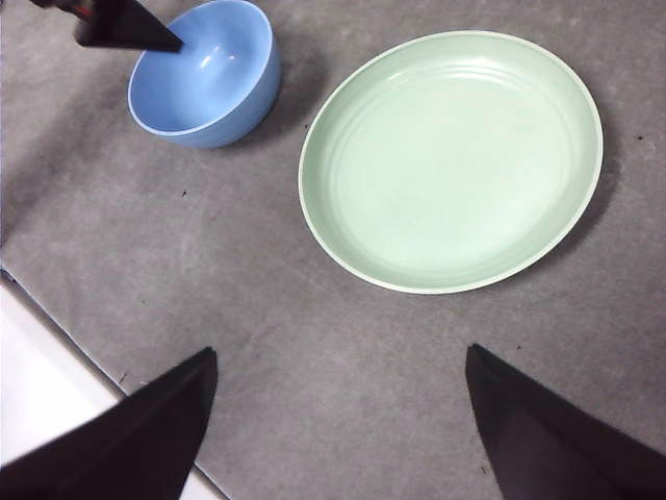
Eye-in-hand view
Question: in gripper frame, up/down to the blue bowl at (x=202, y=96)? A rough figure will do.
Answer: Up: 5 cm.

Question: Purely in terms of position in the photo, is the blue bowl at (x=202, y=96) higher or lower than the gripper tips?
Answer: Higher.

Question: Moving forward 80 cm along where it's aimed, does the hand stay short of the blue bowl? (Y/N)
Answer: N.

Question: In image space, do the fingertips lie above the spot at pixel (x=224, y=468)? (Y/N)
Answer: Y.

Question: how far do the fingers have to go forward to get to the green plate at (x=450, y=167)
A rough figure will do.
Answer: 23 cm.

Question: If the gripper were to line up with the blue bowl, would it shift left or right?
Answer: Left.

